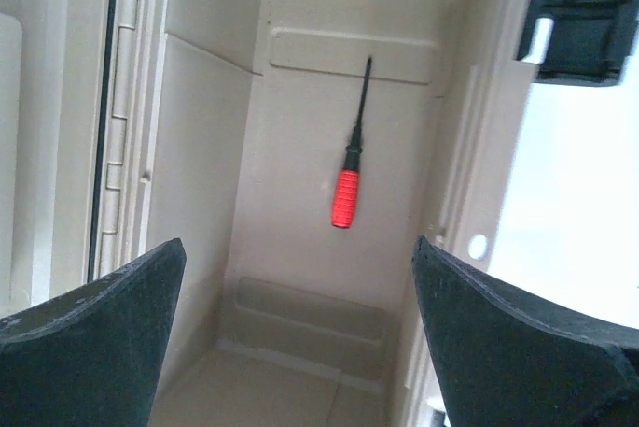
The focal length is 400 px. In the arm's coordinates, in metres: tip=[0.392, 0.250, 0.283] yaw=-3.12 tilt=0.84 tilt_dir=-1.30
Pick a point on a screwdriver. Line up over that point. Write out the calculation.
Screwdriver: at (346, 195)
Where the gripper would land: (369, 196)
Error right in the picture ≈ -0.021 m
Error up in the picture ≈ 0.001 m
Picture right, in the arm's axes = (cos(yaw), sin(yaw)) = (cos(-3.12), sin(-3.12)) = (-1.000, -0.022)
Picture up, in the arm's axes = (-sin(yaw), cos(yaw)) = (0.022, -1.000)
Move = error right * picture right + error up * picture up = -0.021 * (-1.000, -0.022) + 0.001 * (0.022, -1.000) = (0.021, -0.001) m
Goal = tip + move = (0.392, 0.250) + (0.021, -0.001) = (0.413, 0.249) m
Distance to move = sqrt(0.021^2 + (-0.001)^2) = 0.021 m
Already lined up (within 0.02 m)? 0.021 >= 0.02, so no
